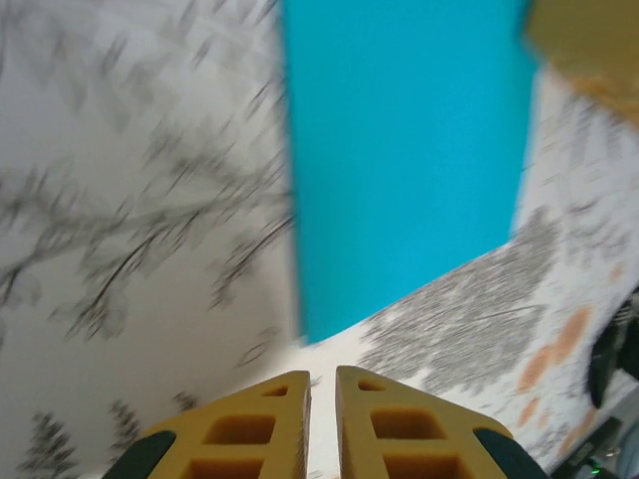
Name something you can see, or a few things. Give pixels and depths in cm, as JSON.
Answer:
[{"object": "paper", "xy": [400, 149], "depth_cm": 10.2}]

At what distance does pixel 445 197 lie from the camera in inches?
4.74

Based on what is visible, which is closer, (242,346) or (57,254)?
(57,254)

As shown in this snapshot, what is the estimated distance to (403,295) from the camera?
0.12m

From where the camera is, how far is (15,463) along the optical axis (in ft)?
0.23

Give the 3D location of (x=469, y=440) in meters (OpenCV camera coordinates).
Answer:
(0.023, 0.031, 0.060)

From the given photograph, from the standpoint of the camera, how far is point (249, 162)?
79 mm

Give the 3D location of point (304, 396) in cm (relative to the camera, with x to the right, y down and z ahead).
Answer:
(-0.3, 3.1, 7.9)

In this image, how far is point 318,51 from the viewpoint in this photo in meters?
0.08

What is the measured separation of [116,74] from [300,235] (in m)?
0.05

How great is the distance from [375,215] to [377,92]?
0.03 metres

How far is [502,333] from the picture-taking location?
0.593ft

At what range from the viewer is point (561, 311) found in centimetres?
21.7

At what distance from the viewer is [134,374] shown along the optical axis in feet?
0.26

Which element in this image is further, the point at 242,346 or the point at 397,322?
the point at 397,322

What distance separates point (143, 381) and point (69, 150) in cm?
4.8

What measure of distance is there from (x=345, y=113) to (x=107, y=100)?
48mm

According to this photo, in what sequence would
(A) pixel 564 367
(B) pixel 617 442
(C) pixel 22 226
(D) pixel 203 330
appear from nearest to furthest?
(C) pixel 22 226, (D) pixel 203 330, (A) pixel 564 367, (B) pixel 617 442
